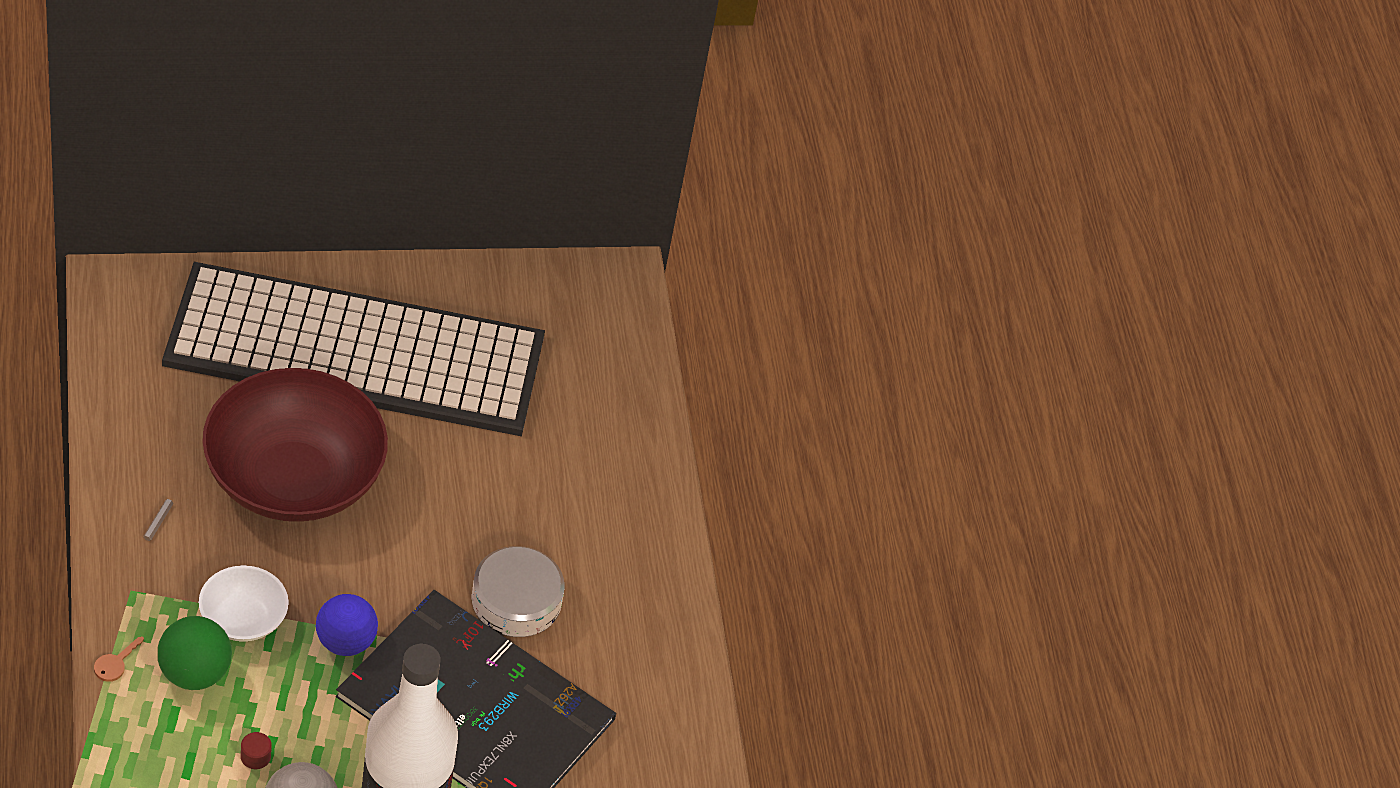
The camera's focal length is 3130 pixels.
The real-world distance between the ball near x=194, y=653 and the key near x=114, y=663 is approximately 0.1 meters.
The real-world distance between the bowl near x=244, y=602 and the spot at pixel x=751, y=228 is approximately 1.5 meters.
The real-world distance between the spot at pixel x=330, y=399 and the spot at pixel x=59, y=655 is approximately 0.8 meters.
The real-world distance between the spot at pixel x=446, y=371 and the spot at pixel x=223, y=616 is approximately 0.4 meters.
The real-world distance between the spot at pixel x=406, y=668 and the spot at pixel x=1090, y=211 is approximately 2.0 meters.
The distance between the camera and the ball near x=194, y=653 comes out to 2.8 meters.
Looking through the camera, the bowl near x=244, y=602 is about 2.9 meters away.
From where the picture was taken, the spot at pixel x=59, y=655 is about 3.7 meters away.
